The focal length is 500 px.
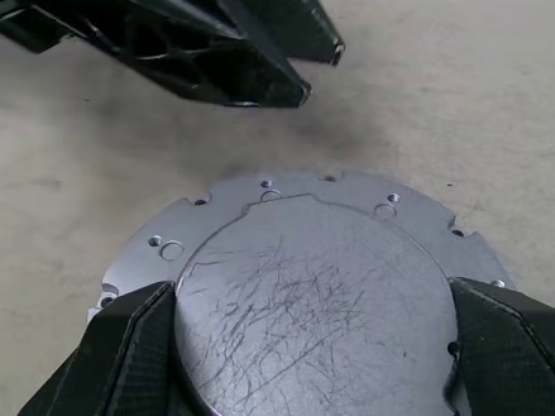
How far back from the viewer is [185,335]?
0.297ft

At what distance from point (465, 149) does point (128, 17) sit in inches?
4.62

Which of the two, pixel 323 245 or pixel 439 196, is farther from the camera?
pixel 439 196

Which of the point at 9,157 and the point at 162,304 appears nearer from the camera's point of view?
the point at 162,304

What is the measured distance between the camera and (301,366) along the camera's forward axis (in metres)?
0.087

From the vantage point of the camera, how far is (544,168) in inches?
6.45

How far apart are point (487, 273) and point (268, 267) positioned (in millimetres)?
45

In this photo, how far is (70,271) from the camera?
0.135 meters

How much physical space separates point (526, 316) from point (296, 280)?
4.1 cm

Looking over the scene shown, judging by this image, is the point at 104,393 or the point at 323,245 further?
the point at 323,245

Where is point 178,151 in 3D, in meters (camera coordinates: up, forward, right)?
(0.019, 0.166, -0.033)

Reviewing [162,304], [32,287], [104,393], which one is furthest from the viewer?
[32,287]

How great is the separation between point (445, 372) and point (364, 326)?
0.016 meters

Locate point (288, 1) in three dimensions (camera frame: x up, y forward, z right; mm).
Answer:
(45, 112, 2)

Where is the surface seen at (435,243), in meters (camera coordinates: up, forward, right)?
(-0.008, 0.110, 0.034)

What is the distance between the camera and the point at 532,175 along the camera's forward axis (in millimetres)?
162

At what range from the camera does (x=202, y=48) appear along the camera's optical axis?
0.339ft

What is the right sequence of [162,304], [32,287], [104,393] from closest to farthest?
[104,393] < [162,304] < [32,287]

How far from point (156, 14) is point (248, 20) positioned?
0.059 ft

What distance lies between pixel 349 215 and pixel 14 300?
3.58 inches

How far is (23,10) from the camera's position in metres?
0.120

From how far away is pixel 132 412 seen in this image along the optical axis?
6.6cm

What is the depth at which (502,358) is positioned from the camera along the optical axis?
0.077 metres
